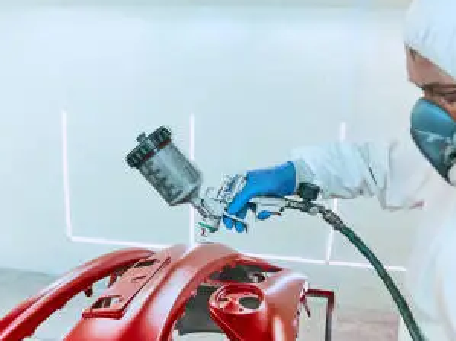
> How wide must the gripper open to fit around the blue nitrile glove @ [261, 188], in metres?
around 0.090 metres
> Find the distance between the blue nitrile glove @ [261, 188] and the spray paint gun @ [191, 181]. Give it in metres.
around 0.135 metres
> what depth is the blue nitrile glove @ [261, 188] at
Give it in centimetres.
around 106.7 centimetres
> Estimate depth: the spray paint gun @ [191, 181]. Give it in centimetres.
around 102.3 centimetres
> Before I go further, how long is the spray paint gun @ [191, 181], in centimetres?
around 28.8 centimetres
